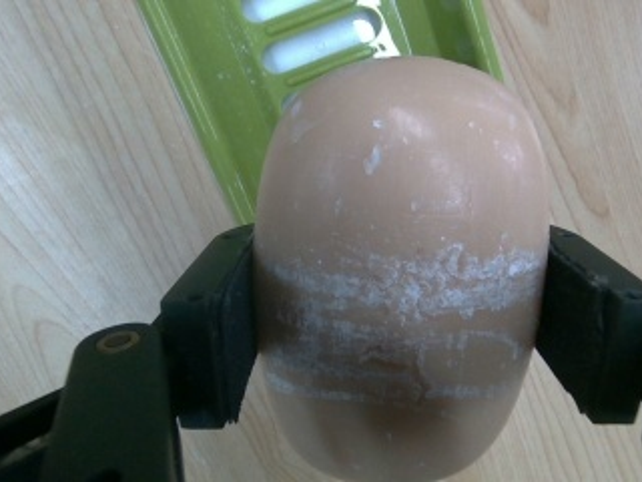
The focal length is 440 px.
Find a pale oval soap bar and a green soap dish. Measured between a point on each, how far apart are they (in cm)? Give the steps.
Pale oval soap bar: pixel (402, 227), depth: about 6.6 cm
Green soap dish: pixel (245, 49), depth: about 13.8 cm
Offset in the image plane: about 7.4 cm
Depth offset = 13.8 - 6.6 = 7.2 cm
Distance = sqrt(offset in the image plane^2 + depth offset^2) = sqrt(7.4^2 + 7.2^2) = 10.3 cm
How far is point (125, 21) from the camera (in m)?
0.15
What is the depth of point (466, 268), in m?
0.07
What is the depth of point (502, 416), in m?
0.08
